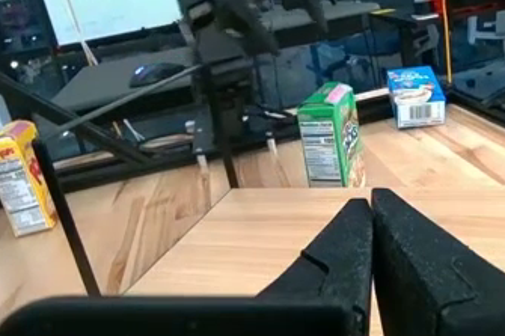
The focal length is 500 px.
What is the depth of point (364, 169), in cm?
61.6
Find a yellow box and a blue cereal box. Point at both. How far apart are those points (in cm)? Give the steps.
Yellow box: pixel (12, 168), depth ≈ 56.1 cm
Blue cereal box: pixel (418, 101), depth ≈ 71.0 cm
Gap in the image plane ≈ 49.8 cm
Depth gap = 71.0 - 56.1 = 14.9 cm
Total distance = sqrt(gap in the image plane^2 + depth gap^2) = sqrt(49.8^2 + 14.9^2) = 52.0 cm
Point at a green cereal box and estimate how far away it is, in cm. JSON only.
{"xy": [327, 109], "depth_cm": 49.4}
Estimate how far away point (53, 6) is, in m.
3.135
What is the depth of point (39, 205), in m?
0.583
